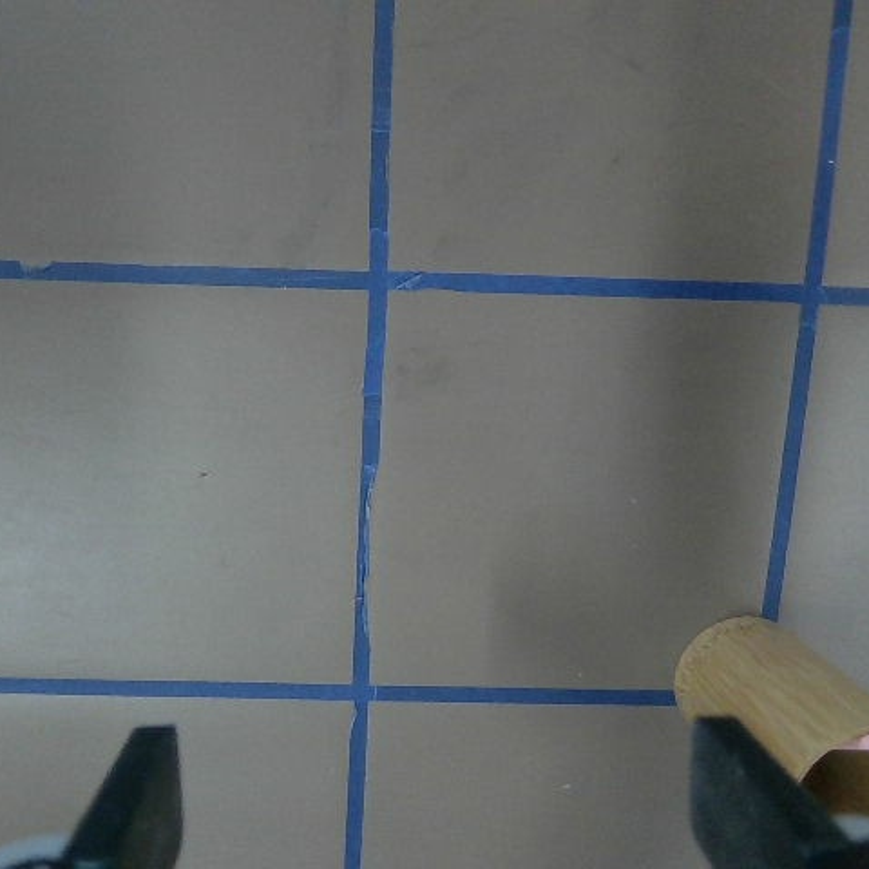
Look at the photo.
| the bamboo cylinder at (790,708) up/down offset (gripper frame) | 100mm down. |
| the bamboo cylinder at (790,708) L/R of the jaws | Right. |
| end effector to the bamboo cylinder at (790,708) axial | 233mm. |
